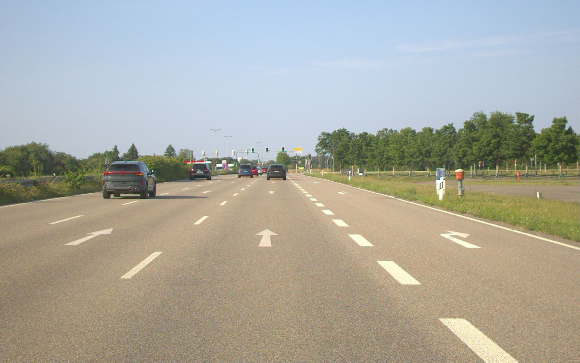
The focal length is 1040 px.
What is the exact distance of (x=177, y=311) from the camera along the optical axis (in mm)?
10542

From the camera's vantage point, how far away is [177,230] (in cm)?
2259

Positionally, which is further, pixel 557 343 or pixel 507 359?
pixel 557 343

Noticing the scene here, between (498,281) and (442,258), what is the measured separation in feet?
10.4

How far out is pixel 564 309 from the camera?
10.9 metres

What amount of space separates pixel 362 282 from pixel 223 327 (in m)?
3.94

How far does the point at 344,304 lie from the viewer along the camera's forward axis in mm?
11133

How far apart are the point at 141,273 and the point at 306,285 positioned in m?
2.57

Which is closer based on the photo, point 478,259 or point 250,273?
point 250,273

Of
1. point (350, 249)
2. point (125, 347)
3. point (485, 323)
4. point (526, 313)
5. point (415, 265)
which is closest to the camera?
point (125, 347)

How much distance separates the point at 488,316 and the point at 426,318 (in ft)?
2.00

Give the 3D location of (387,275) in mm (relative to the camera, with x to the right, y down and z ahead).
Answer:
(1346, 1306, 14012)

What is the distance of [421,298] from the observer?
38.3 ft

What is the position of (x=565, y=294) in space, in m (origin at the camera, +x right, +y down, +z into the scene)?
(3.29, 1.37, 12.28)

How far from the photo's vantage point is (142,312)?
413 inches

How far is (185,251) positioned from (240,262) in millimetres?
2063

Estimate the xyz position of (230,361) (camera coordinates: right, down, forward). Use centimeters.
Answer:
(-44, 140, 793)

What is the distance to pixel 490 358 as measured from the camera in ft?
26.7

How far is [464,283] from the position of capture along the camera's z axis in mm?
13154

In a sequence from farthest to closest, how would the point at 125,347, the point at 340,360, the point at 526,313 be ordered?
1. the point at 526,313
2. the point at 125,347
3. the point at 340,360

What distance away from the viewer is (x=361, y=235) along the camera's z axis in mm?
21333

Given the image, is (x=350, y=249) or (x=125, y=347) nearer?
(x=125, y=347)

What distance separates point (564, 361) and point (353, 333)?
76.5 inches
